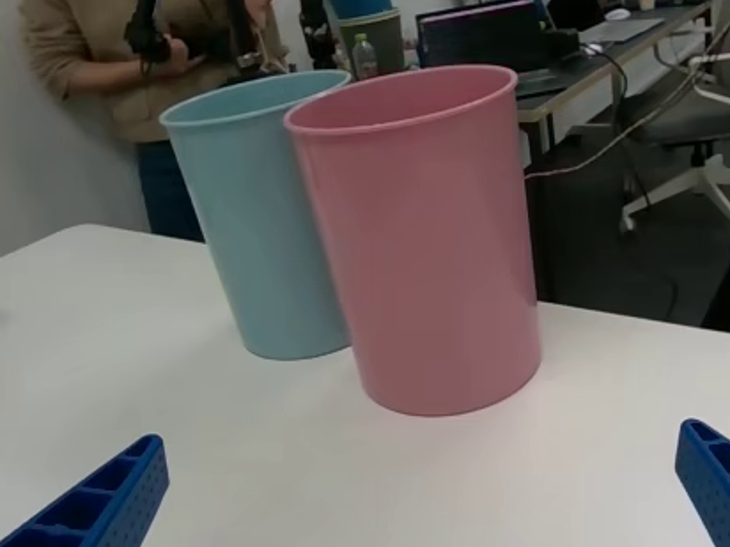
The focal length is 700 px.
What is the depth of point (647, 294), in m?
2.07
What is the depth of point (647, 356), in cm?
52.2
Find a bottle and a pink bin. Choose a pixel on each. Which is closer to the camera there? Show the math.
Bottle: pixel (364, 59), depth: about 156.9 cm
Pink bin: pixel (420, 213), depth: about 43.3 cm
Comparison: 43.3 < 156.9
Closer to the camera: pink bin
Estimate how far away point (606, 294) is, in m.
2.11
